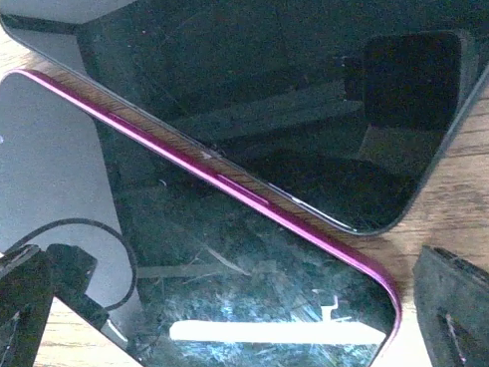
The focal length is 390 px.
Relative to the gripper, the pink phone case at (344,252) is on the right.
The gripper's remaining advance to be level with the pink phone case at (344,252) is 0.2in.
